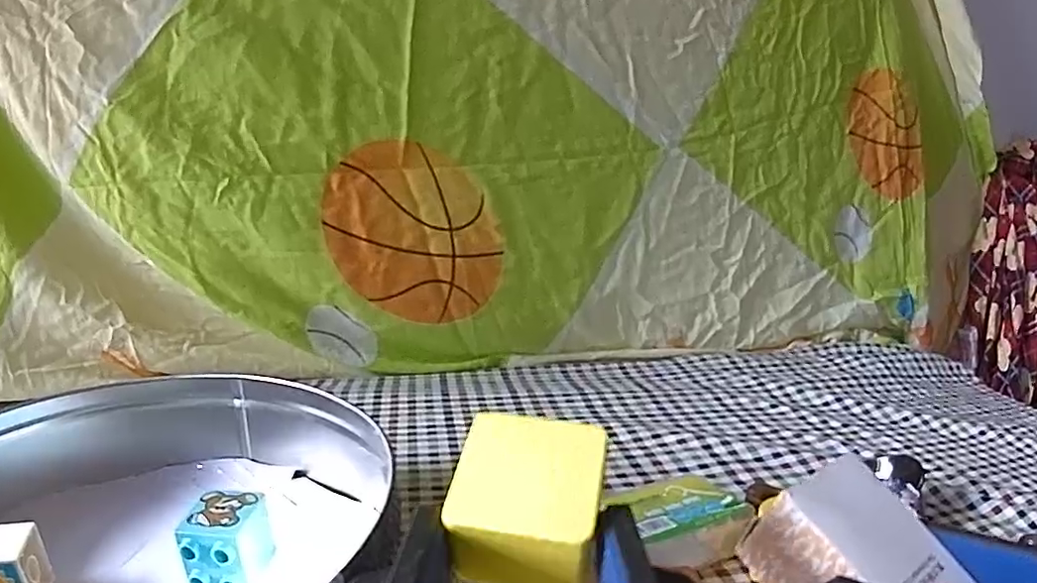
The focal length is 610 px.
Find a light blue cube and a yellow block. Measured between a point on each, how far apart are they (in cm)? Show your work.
Light blue cube: at (228, 540), depth ≈ 21.6 cm
Yellow block: at (519, 509), depth ≈ 11.1 cm
Gap in the image plane ≈ 12.4 cm
Depth gap = 21.6 - 11.1 = 10.5 cm
Straight-line distance = √(gap in the image plane² + depth gap²) = √(12.4² + 10.5²) = 16.2 cm
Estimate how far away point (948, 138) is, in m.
0.635
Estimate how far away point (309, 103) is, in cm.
43.2
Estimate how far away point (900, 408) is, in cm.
47.0
